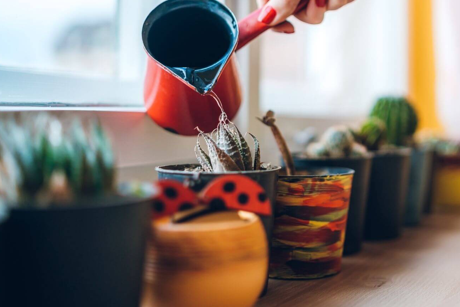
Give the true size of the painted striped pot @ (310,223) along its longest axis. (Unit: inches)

3.9

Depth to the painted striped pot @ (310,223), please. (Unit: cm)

63.4

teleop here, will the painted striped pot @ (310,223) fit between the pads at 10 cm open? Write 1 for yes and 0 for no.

1

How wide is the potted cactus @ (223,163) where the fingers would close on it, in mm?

97

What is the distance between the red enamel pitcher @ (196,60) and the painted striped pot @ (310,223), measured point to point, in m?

0.193

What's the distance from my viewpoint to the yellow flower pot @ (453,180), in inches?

45.0

